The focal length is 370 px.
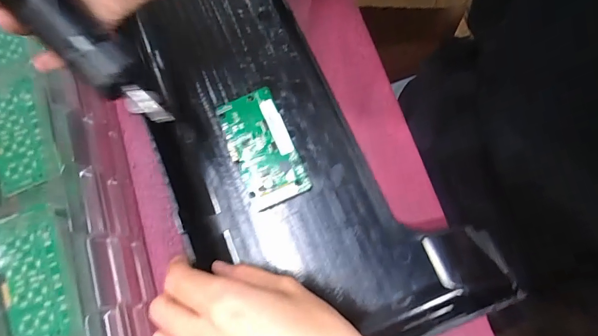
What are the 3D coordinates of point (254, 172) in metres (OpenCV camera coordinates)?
(-0.035, 0.003, 0.292)

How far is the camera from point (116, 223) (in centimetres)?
27.8

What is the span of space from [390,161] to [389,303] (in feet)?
0.344

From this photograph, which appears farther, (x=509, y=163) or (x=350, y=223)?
(x=509, y=163)

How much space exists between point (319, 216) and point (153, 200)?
0.138m

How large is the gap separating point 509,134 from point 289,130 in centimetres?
26.2

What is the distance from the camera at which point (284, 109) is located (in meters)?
0.308

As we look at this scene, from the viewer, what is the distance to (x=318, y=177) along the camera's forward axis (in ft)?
0.943

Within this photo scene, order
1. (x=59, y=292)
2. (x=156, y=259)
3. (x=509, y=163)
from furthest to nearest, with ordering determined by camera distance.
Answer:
1. (x=509, y=163)
2. (x=156, y=259)
3. (x=59, y=292)

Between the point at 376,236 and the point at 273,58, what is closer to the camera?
the point at 376,236

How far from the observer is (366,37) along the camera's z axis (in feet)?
1.051

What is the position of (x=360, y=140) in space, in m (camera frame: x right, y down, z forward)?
(0.049, -0.022, 0.294)

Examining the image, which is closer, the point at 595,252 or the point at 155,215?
the point at 155,215

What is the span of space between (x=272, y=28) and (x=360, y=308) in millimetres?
242

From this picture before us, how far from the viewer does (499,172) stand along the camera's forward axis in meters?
0.415

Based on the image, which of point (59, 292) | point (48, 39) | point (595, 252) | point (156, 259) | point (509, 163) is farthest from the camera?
point (509, 163)

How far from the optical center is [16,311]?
0.846ft

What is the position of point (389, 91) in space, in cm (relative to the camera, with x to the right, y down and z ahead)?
(7.6, -6.5, 30.8)

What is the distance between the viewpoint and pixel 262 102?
0.305m

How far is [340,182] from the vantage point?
0.286 m

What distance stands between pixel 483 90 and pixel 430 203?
19.8 cm

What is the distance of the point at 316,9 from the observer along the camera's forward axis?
1.082ft

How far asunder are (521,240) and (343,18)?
11.72 inches
